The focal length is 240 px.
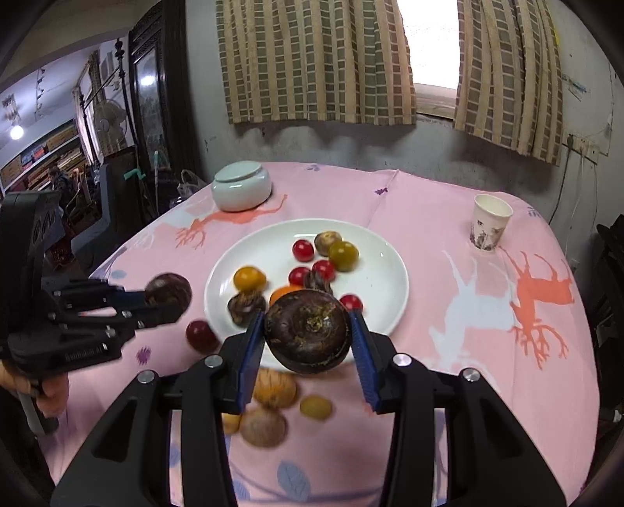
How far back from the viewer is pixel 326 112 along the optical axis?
2.779ft

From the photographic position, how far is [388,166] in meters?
0.974

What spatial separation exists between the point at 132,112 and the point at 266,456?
6.726ft

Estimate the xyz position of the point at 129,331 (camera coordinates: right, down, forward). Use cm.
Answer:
(-11.9, 5.1, 12.0)

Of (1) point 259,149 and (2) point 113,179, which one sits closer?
(1) point 259,149

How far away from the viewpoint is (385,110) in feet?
2.407

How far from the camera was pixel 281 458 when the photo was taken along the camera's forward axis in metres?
0.159

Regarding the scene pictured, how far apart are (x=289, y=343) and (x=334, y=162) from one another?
1097mm

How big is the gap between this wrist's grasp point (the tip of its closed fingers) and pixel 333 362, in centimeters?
3.3

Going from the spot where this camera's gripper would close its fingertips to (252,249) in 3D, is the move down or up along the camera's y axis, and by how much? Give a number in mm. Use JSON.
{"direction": "up", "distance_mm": 44}

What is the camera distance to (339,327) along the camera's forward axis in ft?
0.346

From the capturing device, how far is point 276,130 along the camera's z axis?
3.621ft

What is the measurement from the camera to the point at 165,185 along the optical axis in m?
1.385

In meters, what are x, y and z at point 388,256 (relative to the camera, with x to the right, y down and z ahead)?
(0.109, 0.003, 0.315)

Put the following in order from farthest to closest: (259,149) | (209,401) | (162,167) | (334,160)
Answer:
(162,167) > (259,149) > (334,160) > (209,401)

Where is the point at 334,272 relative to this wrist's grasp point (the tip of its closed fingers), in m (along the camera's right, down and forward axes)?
(0.032, -0.013, 0.181)

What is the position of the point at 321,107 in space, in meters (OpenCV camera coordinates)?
(0.050, -0.588, 0.826)

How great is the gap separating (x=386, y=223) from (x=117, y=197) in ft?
6.612

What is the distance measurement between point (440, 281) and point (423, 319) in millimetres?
73

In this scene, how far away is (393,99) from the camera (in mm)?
703

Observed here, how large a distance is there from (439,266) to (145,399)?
362 mm

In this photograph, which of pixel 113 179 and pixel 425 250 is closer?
pixel 425 250

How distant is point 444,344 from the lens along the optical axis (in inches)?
8.96

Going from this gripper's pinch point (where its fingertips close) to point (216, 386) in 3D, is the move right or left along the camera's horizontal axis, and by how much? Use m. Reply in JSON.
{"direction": "left", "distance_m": 0.031}

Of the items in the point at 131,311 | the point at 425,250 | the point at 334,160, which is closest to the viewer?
the point at 131,311

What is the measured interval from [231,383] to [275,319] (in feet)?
0.136

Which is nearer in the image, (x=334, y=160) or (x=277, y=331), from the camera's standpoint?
(x=277, y=331)
